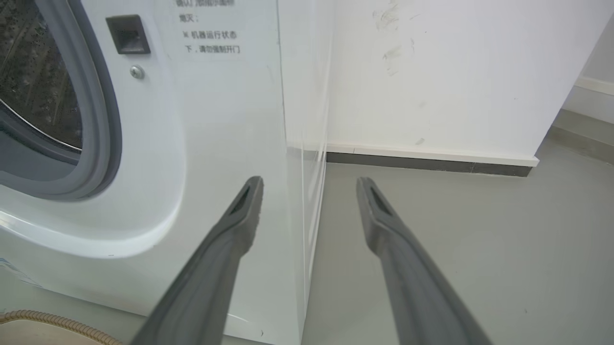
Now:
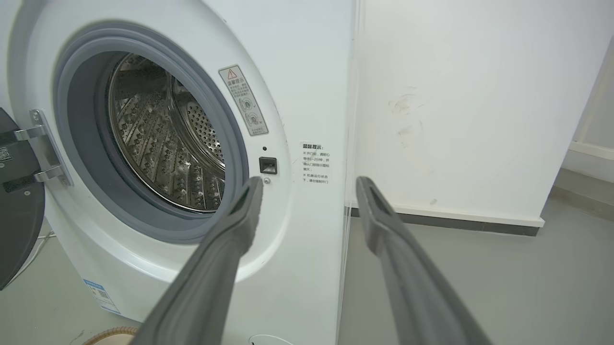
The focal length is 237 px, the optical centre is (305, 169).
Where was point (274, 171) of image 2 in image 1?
[144, 48]
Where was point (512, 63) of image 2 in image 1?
out of view
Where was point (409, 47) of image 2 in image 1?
out of view
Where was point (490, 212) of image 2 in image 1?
[481, 152]
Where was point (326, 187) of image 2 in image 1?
[238, 59]
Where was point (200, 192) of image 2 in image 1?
hidden
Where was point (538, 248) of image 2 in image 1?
[529, 190]
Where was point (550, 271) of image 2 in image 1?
[542, 213]
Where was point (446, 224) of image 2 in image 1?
[432, 166]
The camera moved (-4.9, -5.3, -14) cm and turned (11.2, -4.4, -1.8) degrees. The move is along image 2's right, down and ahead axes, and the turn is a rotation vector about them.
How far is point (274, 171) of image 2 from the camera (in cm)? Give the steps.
In image 1: (144, 48)
Lens distortion: small
With the camera's turn undone = (144, 48) rotated by (-11.2, 4.4, 1.8) degrees = (183, 102)
Disparity in x = 183 - 274 = -91 px
Pixels from centre = 183 - 305 = -122 px
Depth = (focal length * move right - pixels from centre * move ahead) / disparity = (237 * (-4.9) - (-122) * (-14)) / (-91) = (-1161.3 - 1708) / (-91) = -2869.3 / (-91) = 31.5 cm
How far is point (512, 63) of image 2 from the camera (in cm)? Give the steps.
In image 1: out of view, so can't triangulate
Estimated depth ≈ 65.2 cm
